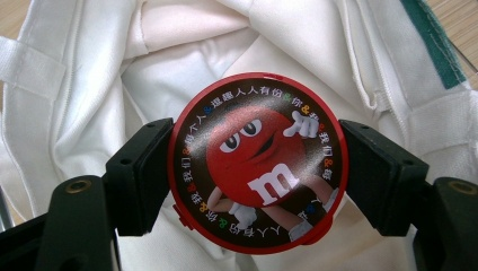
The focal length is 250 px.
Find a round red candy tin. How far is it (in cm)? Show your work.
Pixel: (257, 160)
Opposite edges: (258, 72), (258, 253)
Size in the image = 253 - 72 = 181 px
Physical size: about 5.5 cm
Depth = focal length * physical size / size in the image = 250 * 5.5 / 181 = 7.6 cm
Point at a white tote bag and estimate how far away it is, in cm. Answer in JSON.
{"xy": [109, 61], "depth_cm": 17.3}
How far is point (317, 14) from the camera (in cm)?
17.5
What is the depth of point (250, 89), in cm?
7.6
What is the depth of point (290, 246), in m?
0.072
